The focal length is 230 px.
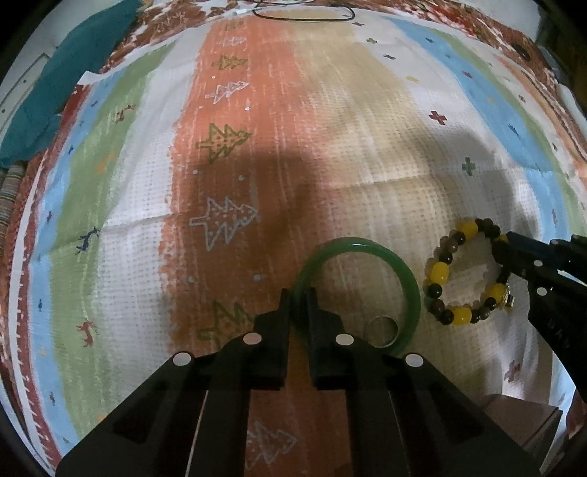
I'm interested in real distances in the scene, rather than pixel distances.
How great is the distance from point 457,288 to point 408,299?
0.038 m

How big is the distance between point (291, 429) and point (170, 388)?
3.08 inches

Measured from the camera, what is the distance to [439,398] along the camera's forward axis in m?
0.046

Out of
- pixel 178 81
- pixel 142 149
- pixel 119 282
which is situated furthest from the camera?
pixel 178 81

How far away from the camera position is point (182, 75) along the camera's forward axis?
7.31 inches

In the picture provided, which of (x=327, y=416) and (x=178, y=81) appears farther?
(x=178, y=81)

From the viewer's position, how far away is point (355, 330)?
0.113 meters

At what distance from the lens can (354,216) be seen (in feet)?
0.432

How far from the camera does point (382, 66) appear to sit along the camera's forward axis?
0.179m

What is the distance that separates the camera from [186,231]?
128 mm

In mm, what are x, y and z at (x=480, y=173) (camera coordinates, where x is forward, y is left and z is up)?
(136, -152, 57)

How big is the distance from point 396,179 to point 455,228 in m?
0.053

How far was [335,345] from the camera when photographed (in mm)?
74

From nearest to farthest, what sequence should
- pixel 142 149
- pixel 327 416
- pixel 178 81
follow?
pixel 327 416 < pixel 142 149 < pixel 178 81

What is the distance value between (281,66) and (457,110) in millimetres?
188

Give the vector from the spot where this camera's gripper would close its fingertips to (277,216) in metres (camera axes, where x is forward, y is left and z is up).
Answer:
(0.002, 0.011, 0.050)

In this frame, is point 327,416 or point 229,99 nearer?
point 327,416

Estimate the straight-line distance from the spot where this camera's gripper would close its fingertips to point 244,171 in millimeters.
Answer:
89

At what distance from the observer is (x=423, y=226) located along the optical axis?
12.8 cm

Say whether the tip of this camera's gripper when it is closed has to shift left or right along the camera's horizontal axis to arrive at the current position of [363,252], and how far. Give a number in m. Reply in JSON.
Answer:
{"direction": "right", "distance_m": 0.038}

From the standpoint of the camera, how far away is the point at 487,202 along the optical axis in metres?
0.129

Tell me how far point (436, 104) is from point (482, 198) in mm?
106

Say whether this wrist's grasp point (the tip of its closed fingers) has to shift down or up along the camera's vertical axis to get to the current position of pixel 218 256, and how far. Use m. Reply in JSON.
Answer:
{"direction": "up", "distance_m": 0.027}

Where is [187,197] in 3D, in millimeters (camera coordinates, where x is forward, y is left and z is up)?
(136, 73, 30)

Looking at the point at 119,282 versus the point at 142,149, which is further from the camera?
the point at 142,149

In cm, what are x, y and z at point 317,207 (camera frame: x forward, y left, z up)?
(13.4, -1.2, 2.1)
